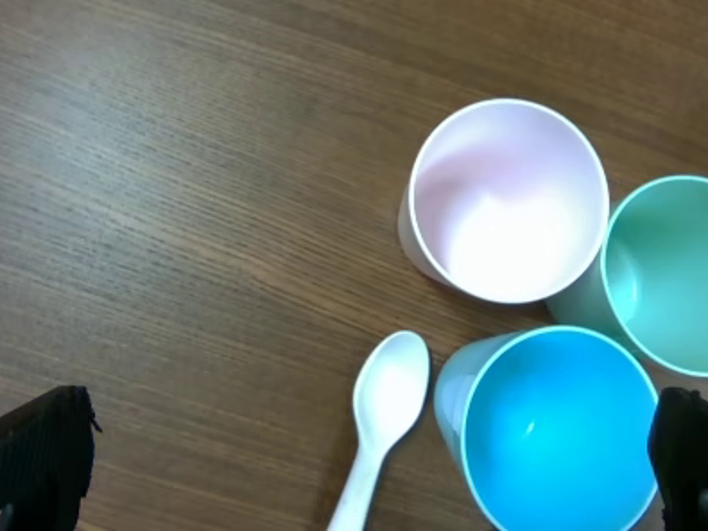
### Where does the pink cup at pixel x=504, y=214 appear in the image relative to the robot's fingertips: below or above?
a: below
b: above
b

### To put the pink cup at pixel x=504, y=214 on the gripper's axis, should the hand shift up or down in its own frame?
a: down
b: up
a

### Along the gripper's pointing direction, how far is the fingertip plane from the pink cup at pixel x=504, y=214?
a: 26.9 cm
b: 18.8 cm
b

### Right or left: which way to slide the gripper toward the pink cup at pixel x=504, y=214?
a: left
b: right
b

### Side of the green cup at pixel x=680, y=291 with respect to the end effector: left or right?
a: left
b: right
b

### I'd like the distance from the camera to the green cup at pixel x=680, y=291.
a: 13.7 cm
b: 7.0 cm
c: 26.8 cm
c

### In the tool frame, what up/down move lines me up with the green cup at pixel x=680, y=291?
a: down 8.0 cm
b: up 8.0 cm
a

